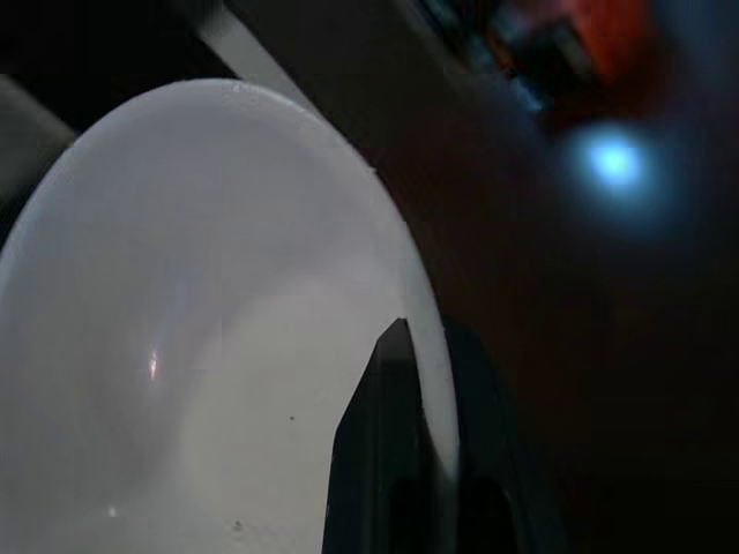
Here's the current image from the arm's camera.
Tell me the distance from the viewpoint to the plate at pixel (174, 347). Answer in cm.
~14.6 cm.
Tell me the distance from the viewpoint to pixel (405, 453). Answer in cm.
~6.6 cm.
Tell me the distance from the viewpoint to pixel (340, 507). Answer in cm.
~6.4 cm.
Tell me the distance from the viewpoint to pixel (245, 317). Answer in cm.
~13.5 cm.
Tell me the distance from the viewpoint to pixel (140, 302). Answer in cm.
~14.3 cm.
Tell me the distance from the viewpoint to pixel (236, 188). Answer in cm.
~11.9 cm.
